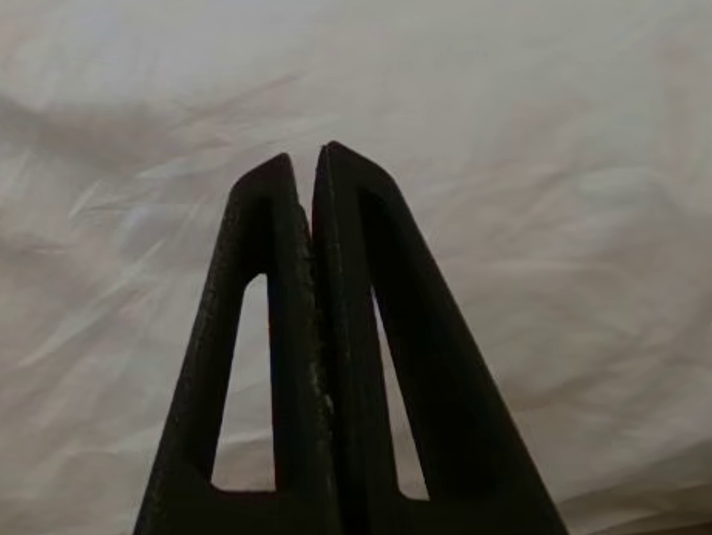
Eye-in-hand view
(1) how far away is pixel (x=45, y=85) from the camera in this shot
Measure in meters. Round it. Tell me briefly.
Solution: Along the camera's viewing axis, pixel (x=45, y=85) is 0.34 metres out.
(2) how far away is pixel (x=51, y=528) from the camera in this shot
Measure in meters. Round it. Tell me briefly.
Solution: Along the camera's viewing axis, pixel (x=51, y=528) is 0.36 metres out.
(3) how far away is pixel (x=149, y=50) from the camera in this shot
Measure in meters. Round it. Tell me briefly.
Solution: Along the camera's viewing axis, pixel (x=149, y=50) is 0.35 metres out.
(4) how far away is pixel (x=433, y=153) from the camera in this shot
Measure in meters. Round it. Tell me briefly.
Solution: Along the camera's viewing axis, pixel (x=433, y=153) is 0.35 metres out.
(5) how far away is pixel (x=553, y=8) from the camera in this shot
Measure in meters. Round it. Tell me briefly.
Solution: Along the camera's viewing axis, pixel (x=553, y=8) is 0.36 metres out.
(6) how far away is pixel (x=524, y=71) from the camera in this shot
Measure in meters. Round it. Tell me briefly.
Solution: Along the camera's viewing axis, pixel (x=524, y=71) is 0.35 metres out.
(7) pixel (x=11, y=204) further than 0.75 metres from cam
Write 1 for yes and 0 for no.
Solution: 0
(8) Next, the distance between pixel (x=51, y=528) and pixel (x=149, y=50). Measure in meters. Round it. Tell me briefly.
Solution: Measured point to point, pixel (x=51, y=528) and pixel (x=149, y=50) are 0.18 metres apart.
